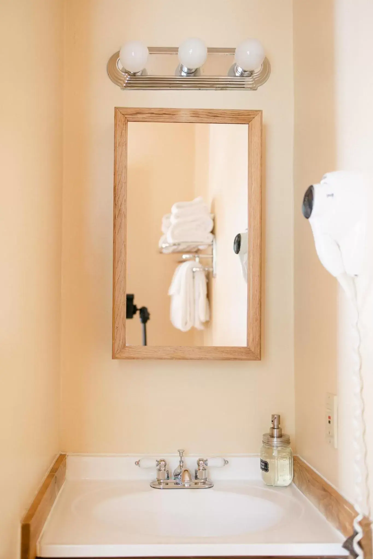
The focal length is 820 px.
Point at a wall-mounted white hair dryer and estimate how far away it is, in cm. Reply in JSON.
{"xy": [338, 223], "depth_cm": 160.2}
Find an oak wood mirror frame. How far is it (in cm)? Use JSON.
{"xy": [253, 232], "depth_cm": 207.7}
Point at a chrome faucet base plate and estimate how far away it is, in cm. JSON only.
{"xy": [182, 484], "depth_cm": 200.2}
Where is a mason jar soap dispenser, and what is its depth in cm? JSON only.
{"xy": [276, 456], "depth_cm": 202.0}
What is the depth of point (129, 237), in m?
2.069
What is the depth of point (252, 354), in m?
2.063
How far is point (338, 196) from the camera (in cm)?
159.0
